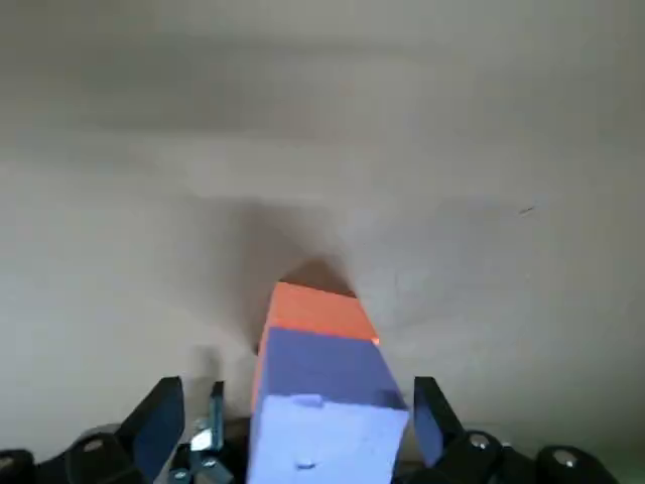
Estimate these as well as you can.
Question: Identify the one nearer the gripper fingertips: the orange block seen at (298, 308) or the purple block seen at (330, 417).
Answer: purple block

